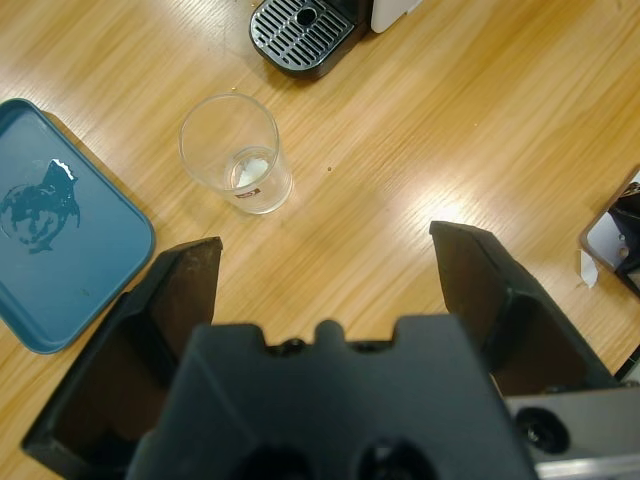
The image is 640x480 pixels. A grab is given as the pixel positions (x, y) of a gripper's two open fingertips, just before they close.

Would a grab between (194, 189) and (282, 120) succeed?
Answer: Yes

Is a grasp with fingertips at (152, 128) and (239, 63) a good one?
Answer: No

